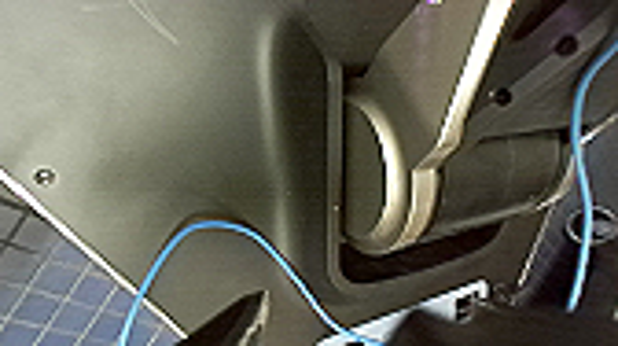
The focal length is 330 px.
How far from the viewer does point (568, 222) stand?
106.9cm

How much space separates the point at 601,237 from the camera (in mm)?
985

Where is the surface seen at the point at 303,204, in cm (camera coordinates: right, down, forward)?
(-0.1, 1.7, 25.0)

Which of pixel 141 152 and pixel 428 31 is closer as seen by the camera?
pixel 428 31

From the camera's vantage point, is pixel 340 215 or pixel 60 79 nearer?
pixel 60 79

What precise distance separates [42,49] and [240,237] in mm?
165

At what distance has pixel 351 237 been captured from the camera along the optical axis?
245mm

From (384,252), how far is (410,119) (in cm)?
9.1

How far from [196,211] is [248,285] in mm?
70

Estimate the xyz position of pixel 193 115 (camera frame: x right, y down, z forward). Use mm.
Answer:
(-75, -44, 222)

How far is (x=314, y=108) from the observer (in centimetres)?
22.5

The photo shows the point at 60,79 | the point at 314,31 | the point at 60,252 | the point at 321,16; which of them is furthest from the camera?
the point at 60,252

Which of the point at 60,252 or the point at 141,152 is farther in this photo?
the point at 60,252

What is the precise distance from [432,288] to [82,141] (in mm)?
326

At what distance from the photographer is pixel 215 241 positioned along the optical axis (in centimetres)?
23.7

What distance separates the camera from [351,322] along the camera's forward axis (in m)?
0.296

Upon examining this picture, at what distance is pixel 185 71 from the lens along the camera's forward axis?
0.712ft

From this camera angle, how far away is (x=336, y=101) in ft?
0.703

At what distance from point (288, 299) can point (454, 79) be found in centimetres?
20.2

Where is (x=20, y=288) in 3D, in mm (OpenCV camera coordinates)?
(-407, 154, 468)

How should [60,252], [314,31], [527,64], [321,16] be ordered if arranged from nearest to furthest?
[527,64] < [314,31] < [321,16] < [60,252]

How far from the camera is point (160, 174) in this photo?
0.217 m

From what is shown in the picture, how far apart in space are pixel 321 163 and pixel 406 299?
0.592 feet
